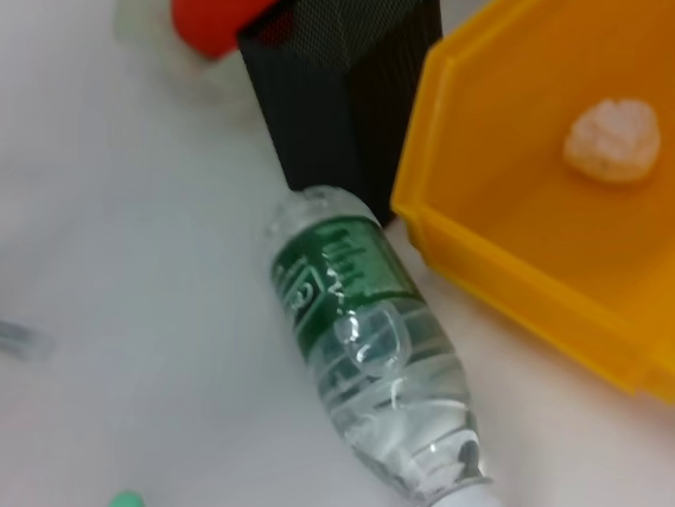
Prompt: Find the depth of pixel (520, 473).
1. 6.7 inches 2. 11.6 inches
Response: 2

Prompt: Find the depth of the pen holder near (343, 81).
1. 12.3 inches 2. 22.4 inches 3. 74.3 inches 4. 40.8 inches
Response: 1

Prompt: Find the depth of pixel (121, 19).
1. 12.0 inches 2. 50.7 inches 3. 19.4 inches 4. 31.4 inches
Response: 3

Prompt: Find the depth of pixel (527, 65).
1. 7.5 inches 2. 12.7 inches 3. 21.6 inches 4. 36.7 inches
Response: 2

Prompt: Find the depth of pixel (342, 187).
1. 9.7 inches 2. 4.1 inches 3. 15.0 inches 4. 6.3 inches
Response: 3

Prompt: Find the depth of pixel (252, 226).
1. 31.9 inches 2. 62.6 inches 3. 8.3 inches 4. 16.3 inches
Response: 4

